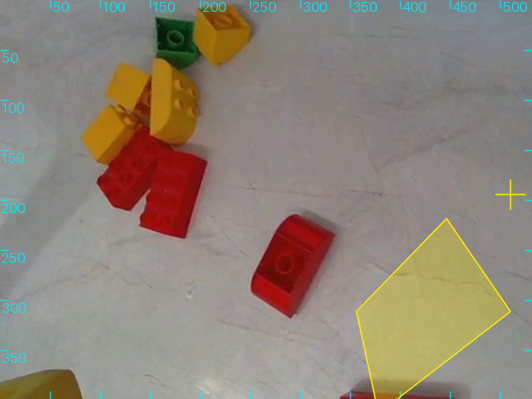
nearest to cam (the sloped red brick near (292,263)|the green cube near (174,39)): sloped red brick
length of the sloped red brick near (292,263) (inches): 2.4
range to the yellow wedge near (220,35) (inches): 13.8
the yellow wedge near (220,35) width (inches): 1.7
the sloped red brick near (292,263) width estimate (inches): 1.4
